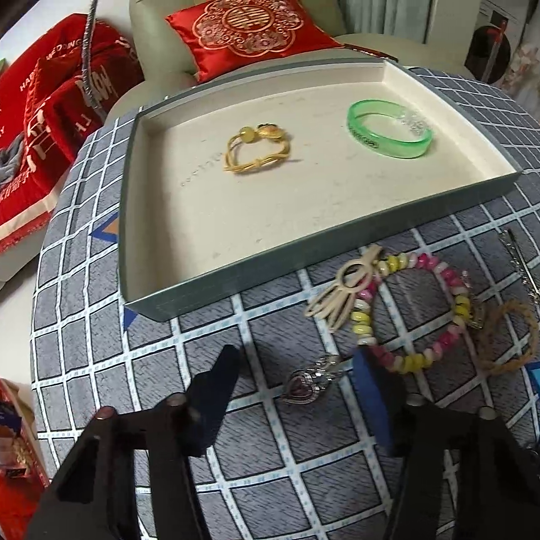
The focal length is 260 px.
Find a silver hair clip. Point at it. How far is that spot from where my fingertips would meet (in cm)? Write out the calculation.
Where the fingertips would meet: pixel (294, 350), depth ≈ 13.1 cm
Silver hair clip: pixel (310, 381), depth ≈ 12.0 cm
Forward = object depth - fingertip depth = 12.0 - 13.1 = -1.1 cm
Right of the fingertips ≈ 0.7 cm
Down from the fingertips ≈ 1.3 cm
Total distance = √(forward² + right² + down²) = √((-1.1)² + 0.7² + 1.3²) = 1.8 cm
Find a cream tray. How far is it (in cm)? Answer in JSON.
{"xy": [204, 233], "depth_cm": 15.1}
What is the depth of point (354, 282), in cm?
13.7
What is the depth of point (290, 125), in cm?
18.9
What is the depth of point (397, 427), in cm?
6.7
